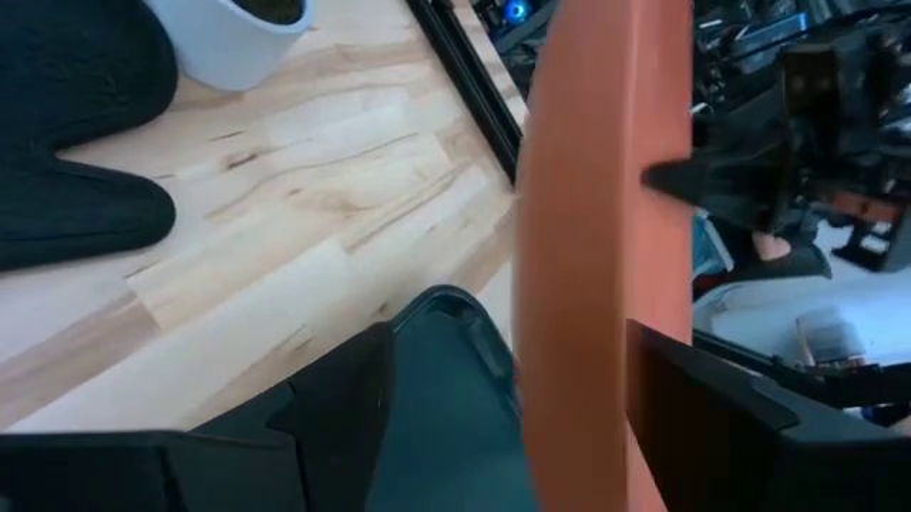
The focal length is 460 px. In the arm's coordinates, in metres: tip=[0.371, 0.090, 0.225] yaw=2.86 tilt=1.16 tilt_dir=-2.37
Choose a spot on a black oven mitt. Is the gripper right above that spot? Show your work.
Black oven mitt: pixel (71, 212)
Spot straight below the gripper: (502, 341)
Error right in the image ≈ -0.078 m
Error up in the image ≈ 0.108 m
Image right, in the arm's axes = (cos(yaw), sin(yaw)) = (cos(2.86), sin(2.86)) = (-0.961, 0.278)
Image up, in the arm's axes = (-sin(yaw), cos(yaw)) = (-0.278, -0.961)
Move = error right × image right + error up × image up = -0.078 × (-0.961, 0.278) + 0.108 × (-0.278, -0.961) = (0.045, -0.125) m
Target = tip + move = (0.371, 0.090) + (0.045, -0.125) = (0.416, -0.035) m
Length of the move = √(0.045² + (-0.125)²) = 0.133 m
Lined up (within 0.02 m)? 0.133 ≥ 0.02, so no
